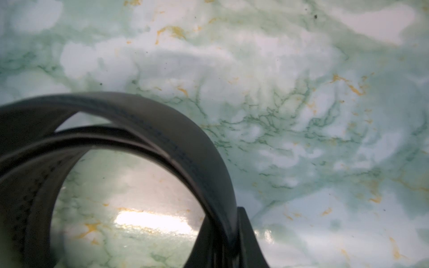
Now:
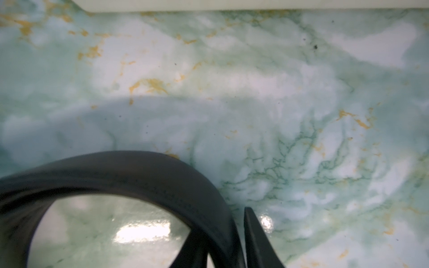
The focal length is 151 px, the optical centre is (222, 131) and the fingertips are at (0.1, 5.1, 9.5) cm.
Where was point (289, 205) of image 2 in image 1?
[278, 152]
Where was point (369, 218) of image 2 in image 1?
[356, 182]
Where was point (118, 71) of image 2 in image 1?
[150, 17]
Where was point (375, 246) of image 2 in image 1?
[360, 211]
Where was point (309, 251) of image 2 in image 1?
[292, 201]
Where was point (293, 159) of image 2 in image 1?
[285, 111]
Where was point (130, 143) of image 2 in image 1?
[150, 75]
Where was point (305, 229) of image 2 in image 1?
[291, 179]
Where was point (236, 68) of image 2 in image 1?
[244, 26]
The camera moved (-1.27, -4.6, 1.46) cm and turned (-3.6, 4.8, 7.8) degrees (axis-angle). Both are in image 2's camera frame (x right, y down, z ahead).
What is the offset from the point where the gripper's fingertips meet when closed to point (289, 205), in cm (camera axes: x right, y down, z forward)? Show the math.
In image 1: (278, 152)
Lens distortion: small
Without the rotation = (278, 152) rotated by (3.6, -4.8, -7.8) degrees = (265, 135)
Disparity in y = 135 − 205 = -70 px
Pixels from centre = 135 − 131 = 4 px
Depth = (focal length × move down − pixels from centre × move ahead) / disparity = (151 × (-4.6) − 4 × 1.46) / (-70) = (-694.6 − 5.84) / (-70) = -700.44 / (-70) = 10.0 cm
Right of the camera ≈ 4.4 cm
Down from the camera ≈ 4.6 cm
Offset = (right, down, depth) − fingertips = (4.4, 4.6, 10.0) − (0.1, 5.1, 9.5) = (4.3, -0.5, 0.5) cm
Would closing now pinch that exact spot? maybe
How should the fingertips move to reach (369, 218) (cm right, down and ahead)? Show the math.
In image 1: (356, 182)
Lens distortion: small
Without the rotation = (356, 182) rotated by (3.6, -4.8, -7.8) degrees = (338, 152)
Disparity in y = 152 − 218 = -66 px
Pixels from centre = 152 − 131 = 21 px
Depth = (focal length × move down − pixels from centre × move ahead) / disparity = (151 × (-4.6) − 21 × 1.46) / (-66) = (-694.6 − 30.66) / (-66) = -725.26 / (-66) = 11.0 cm
Right of the camera ≈ 10.8 cm
Down from the camera ≈ 6.0 cm
Offset = (right, down, depth) − fingertips = (10.8, 6.0, 11.0) − (0.1, 5.1, 9.5) = (10.7, 0.9, 1.5) cm
Would closing now pinch that exact spot? no
